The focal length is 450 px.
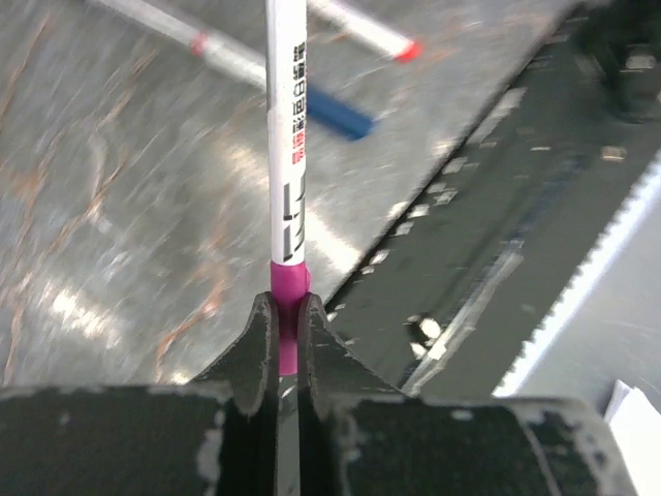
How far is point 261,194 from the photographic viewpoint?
0.211m

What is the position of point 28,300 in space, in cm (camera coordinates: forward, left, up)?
(17.6, 12.6, -2.2)

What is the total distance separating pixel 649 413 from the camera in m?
0.323

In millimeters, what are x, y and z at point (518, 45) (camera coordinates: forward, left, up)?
(264, -108, 116)

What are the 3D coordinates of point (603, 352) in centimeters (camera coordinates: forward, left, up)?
(30.6, -17.9, -6.9)

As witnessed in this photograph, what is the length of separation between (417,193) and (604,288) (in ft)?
0.502

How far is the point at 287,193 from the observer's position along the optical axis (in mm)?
126

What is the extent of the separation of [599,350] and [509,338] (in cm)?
7.8

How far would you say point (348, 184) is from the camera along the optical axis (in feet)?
0.750

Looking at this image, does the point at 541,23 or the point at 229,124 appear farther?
the point at 541,23

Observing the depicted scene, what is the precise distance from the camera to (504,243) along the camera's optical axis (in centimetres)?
26.9

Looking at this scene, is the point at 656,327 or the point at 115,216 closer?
the point at 115,216

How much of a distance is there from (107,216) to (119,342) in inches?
2.20

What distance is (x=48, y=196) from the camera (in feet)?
0.578

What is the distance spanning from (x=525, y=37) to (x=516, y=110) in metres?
0.042

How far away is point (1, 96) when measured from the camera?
16.7 centimetres

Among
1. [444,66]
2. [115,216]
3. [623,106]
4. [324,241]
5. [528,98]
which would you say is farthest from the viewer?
[623,106]

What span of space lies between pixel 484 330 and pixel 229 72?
0.197 m

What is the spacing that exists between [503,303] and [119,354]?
211mm

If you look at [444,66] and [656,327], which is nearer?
[444,66]

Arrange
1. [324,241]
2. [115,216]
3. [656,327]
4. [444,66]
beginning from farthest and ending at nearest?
[656,327] → [444,66] → [324,241] → [115,216]

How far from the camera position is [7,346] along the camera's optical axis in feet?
0.572

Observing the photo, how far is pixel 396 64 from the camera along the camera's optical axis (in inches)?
9.21
